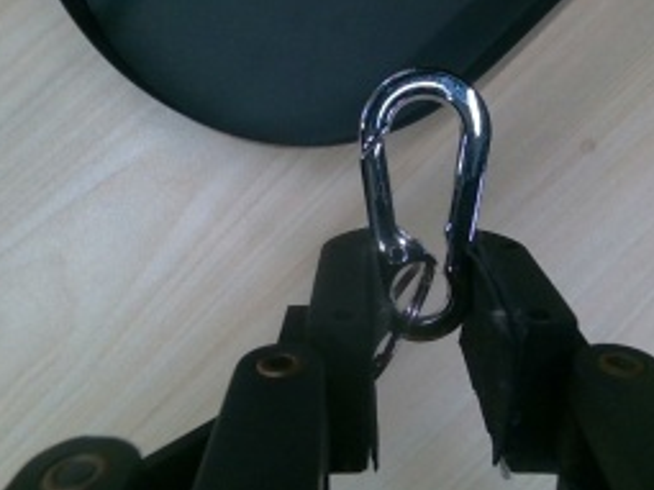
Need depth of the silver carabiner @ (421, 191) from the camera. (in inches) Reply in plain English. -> It's about 8.0 inches away.
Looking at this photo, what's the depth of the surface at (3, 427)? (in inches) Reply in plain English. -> 7.9 inches or so.
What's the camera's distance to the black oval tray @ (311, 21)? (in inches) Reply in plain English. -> Around 7.6 inches.
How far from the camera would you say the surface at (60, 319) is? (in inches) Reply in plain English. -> It's about 7.8 inches away.
